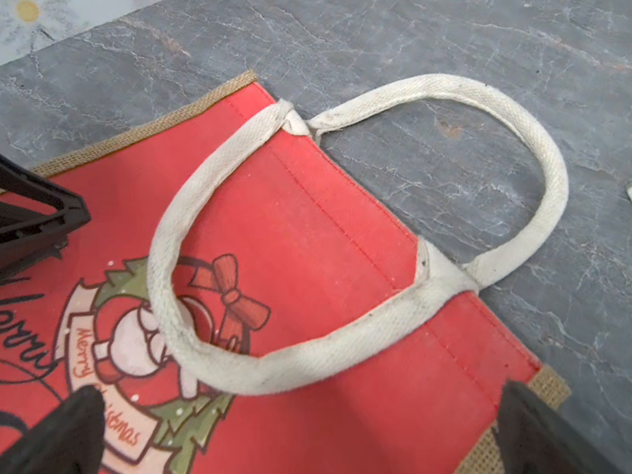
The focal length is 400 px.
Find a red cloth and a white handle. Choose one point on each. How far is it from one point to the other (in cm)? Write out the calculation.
Red cloth: at (318, 466), depth ≈ 17.3 cm
White handle: at (311, 361), depth ≈ 18.8 cm
Gap across the image ≈ 3.7 cm
Depth gap = 18.8 − 17.3 = 1.5 cm
Total distance = √(gap across the image² + depth gap²) = √(3.7² + 1.5²) = 4.0 cm
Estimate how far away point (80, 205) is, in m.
0.204
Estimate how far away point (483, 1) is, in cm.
38.7
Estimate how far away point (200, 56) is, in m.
0.344
